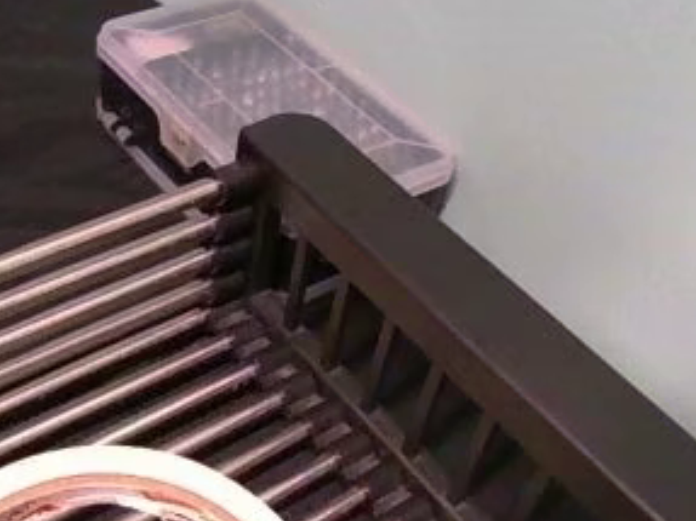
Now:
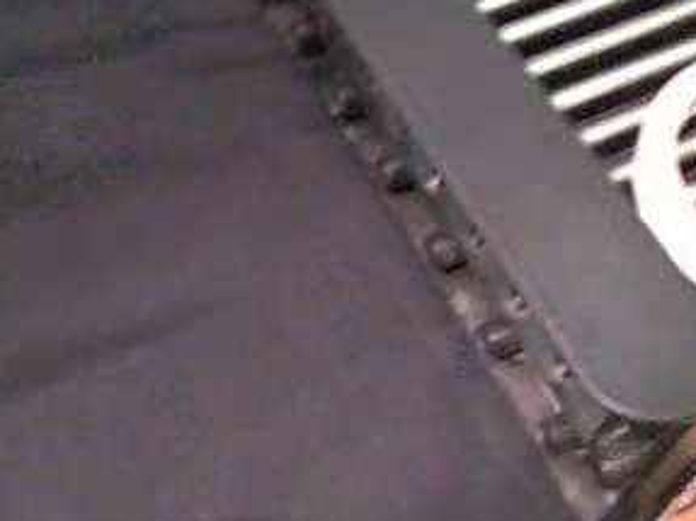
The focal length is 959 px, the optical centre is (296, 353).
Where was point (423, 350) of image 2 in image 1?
out of view
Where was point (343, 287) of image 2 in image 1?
out of view
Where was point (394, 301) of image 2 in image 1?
out of view
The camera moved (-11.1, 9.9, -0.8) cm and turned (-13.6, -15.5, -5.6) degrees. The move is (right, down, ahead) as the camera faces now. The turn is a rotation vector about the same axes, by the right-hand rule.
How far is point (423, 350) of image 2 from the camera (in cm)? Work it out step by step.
In image 1: out of view, so can't triangulate
Estimated depth ≈ 27.3 cm
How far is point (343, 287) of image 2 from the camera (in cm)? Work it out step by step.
In image 1: out of view, so can't triangulate
Estimated depth ≈ 28.4 cm
